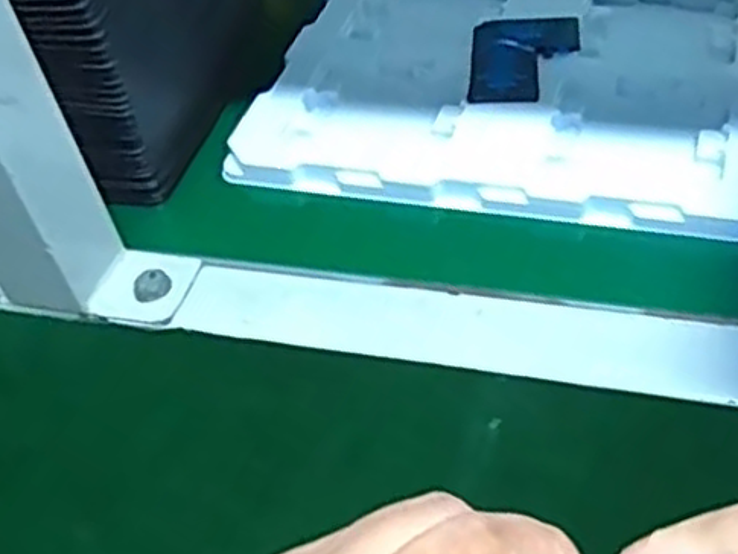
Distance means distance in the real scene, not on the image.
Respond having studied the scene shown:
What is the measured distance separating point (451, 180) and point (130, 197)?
0.524 feet

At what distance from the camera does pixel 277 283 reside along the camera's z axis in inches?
18.10

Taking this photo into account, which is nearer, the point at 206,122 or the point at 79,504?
the point at 79,504

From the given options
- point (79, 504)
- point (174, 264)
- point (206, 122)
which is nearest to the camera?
point (79, 504)

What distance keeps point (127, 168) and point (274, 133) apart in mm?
81

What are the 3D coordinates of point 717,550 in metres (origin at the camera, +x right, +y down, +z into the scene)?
(0.079, 0.062, 0.214)

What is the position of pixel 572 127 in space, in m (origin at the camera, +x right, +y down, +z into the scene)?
(0.108, -0.080, 0.501)

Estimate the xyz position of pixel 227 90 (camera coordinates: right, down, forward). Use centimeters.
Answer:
(-7.8, -10.5, 55.5)

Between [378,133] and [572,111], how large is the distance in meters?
0.106

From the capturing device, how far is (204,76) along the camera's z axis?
0.531 m

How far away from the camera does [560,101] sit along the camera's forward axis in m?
0.511

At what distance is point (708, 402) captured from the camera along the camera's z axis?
1.227 ft

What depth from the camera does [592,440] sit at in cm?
37.3

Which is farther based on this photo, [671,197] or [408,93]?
[408,93]

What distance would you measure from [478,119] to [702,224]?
132mm

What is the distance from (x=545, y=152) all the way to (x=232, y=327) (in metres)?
0.177

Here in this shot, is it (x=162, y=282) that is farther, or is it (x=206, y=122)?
(x=206, y=122)

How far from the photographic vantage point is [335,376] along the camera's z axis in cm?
41.3

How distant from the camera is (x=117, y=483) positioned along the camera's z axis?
390 mm

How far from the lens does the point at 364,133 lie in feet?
1.734

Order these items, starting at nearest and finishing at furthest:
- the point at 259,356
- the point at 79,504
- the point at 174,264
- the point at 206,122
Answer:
the point at 79,504
the point at 259,356
the point at 174,264
the point at 206,122

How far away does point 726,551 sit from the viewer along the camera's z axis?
0.695ft

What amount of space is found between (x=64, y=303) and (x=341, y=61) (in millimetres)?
215
